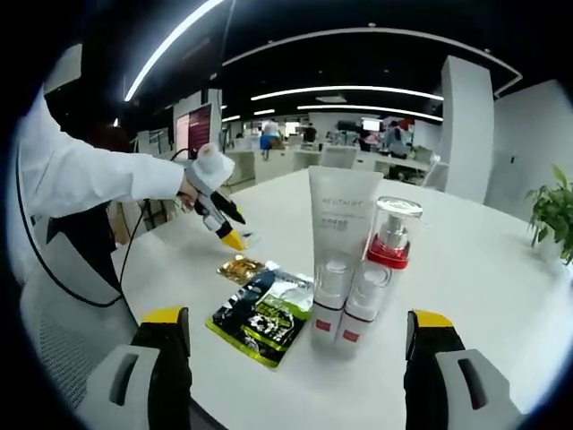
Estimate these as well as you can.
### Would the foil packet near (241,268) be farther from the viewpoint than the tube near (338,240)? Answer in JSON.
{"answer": true}

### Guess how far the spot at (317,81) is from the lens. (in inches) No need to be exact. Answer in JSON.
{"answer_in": 149}

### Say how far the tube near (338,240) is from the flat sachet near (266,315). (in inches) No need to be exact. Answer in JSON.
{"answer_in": 6}

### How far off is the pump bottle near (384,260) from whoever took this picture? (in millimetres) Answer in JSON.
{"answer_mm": 137}

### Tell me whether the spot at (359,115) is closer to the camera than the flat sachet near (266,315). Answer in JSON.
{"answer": false}

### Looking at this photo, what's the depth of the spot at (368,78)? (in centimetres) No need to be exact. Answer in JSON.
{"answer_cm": 324}

